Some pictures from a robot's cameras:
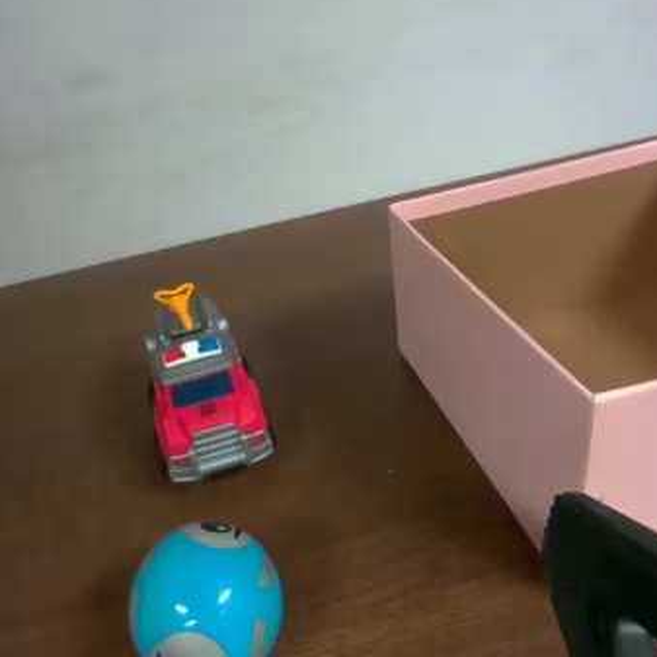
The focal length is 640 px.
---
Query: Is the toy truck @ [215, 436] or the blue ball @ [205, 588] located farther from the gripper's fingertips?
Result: the toy truck
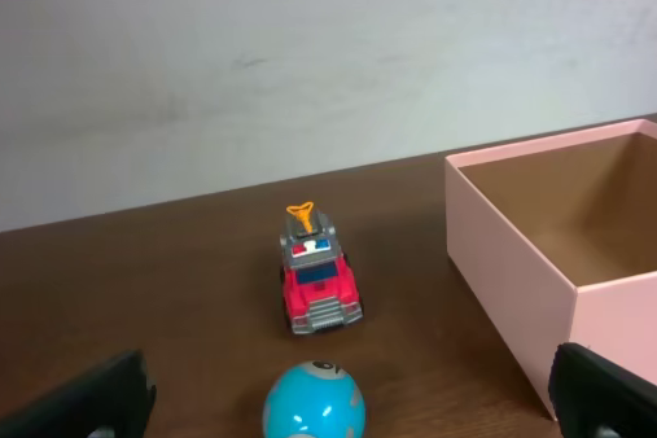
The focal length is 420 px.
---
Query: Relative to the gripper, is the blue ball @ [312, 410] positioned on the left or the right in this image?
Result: left
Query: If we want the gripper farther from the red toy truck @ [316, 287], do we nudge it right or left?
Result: right
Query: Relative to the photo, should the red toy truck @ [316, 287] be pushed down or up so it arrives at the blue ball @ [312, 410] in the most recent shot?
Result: down
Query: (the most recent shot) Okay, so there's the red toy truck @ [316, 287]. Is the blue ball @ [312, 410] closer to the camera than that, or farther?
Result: closer
